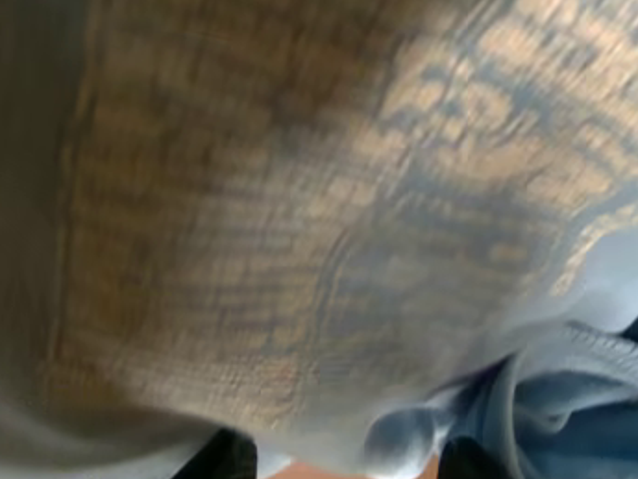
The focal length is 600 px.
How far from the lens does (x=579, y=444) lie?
11.5 centimetres

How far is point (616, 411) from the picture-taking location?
11.6 cm

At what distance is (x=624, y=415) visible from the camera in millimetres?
116

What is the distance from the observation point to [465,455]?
81 millimetres
